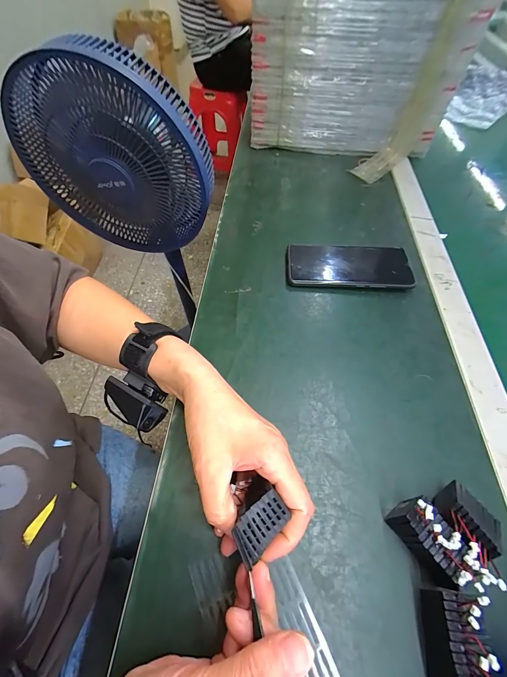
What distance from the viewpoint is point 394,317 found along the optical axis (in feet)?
1.124

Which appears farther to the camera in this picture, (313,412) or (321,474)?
(313,412)

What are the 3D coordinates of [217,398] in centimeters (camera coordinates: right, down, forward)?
(-2.8, 4.7, 22.2)

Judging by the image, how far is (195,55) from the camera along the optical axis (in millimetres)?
1275

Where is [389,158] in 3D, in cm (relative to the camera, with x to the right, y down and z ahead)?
(25.2, -33.3, 52.6)

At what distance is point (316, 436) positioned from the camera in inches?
10.61

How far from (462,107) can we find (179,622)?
1058mm

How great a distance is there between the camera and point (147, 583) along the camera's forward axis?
8.30 inches

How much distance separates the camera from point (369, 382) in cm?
30.0

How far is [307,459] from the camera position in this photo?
0.852 ft

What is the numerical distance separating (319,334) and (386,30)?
48.2cm

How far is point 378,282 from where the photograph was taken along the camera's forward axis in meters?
0.366

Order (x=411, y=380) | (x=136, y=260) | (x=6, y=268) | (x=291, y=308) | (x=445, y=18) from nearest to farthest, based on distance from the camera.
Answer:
1. (x=6, y=268)
2. (x=411, y=380)
3. (x=291, y=308)
4. (x=445, y=18)
5. (x=136, y=260)

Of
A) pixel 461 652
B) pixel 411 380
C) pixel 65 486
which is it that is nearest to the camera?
pixel 461 652

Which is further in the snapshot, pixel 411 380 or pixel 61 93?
pixel 61 93

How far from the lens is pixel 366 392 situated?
0.963 ft

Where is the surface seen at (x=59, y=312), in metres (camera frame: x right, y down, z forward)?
(-0.197, -0.026, 0.289)

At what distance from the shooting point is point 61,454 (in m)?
0.272

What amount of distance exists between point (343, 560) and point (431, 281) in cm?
34.0

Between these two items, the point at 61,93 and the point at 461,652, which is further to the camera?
the point at 61,93

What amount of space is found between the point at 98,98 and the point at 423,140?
0.539 meters

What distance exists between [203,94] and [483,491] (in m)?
1.749

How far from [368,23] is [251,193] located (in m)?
0.280
